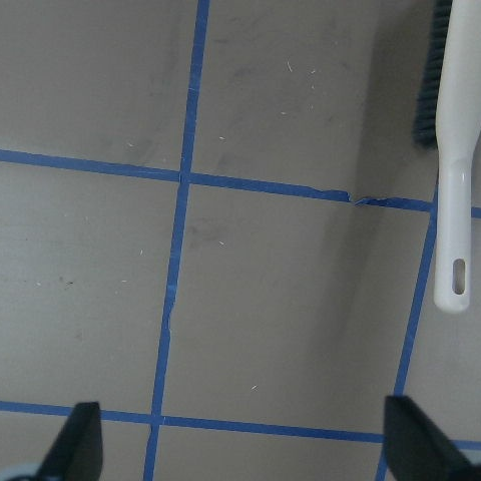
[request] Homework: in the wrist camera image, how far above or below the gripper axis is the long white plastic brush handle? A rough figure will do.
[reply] Up by 0.21 m
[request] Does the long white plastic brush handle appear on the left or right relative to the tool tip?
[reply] Right
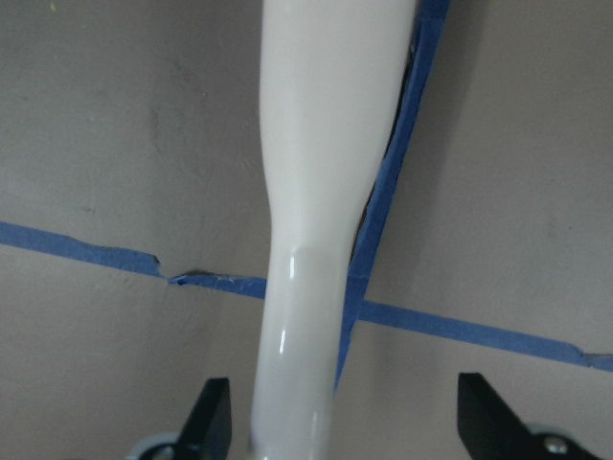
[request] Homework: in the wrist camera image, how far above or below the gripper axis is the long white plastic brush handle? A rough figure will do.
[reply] Up by 0.11 m
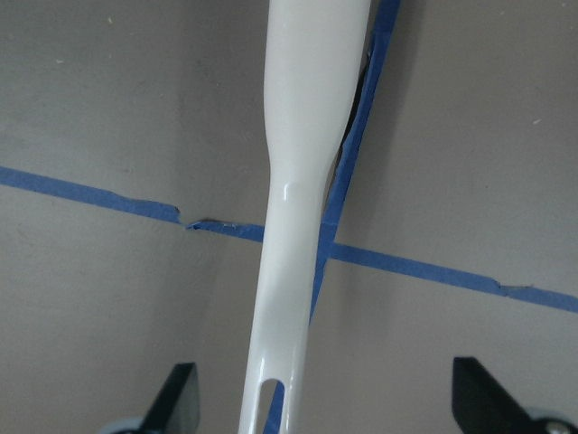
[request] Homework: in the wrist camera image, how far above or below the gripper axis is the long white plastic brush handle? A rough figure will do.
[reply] Up by 0.13 m
